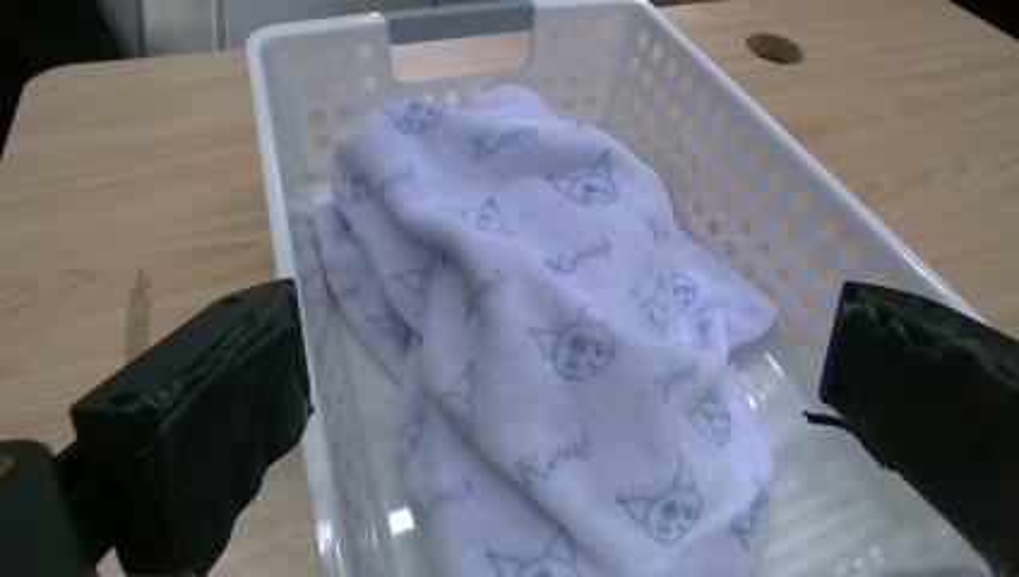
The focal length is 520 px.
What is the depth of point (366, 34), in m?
0.25
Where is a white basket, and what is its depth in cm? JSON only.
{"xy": [616, 70], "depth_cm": 31.1}
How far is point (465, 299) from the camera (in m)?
0.18
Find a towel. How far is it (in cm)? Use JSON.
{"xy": [549, 318], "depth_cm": 17.0}
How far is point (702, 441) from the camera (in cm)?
17.2
